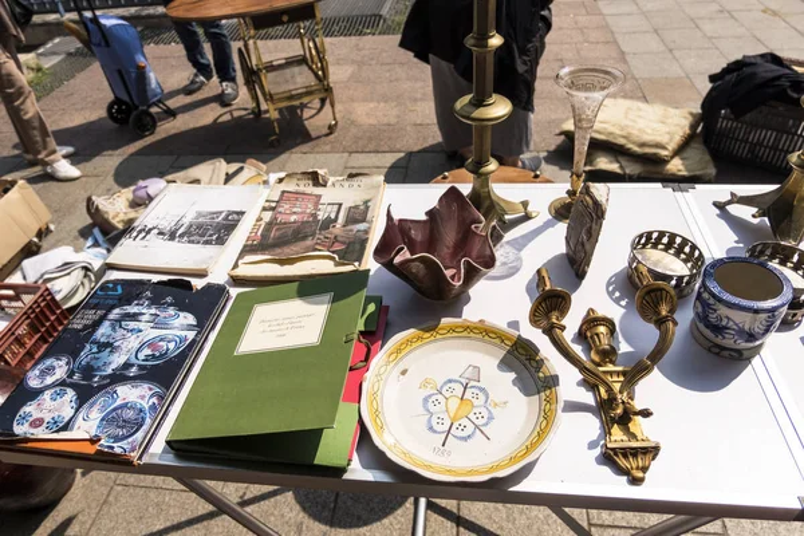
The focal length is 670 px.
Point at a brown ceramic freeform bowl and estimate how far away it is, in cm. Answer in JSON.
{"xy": [440, 248], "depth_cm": 96.8}
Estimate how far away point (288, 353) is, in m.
0.829
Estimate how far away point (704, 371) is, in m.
0.822
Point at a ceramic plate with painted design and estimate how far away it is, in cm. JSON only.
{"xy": [460, 399], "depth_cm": 80.9}
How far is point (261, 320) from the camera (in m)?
0.893
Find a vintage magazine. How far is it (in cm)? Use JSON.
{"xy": [311, 228], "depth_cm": 108.7}
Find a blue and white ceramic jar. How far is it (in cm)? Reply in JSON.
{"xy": [739, 306], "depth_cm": 77.1}
